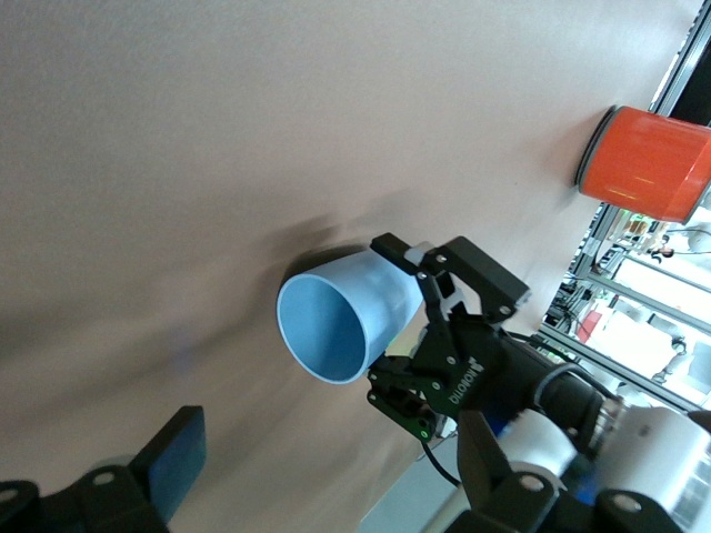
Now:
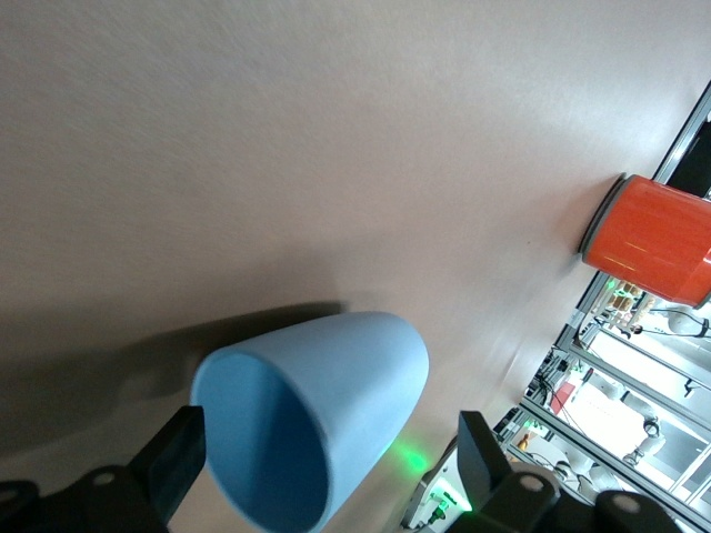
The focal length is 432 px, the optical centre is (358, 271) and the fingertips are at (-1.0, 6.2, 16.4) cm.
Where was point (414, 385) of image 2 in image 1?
[417, 296]
